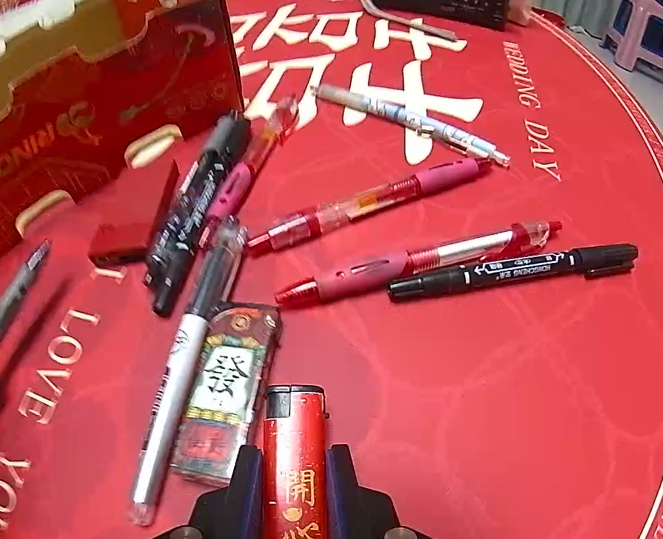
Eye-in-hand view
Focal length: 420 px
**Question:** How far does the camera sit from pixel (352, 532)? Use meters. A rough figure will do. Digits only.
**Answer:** 0.07

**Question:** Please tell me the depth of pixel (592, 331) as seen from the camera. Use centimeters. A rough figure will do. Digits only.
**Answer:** 16

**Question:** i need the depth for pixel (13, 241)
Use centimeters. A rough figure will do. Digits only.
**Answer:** 20

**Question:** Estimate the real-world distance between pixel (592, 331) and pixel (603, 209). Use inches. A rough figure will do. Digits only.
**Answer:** 4

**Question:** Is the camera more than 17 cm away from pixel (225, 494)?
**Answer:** No.

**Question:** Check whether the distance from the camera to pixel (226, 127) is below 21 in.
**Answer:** Yes.

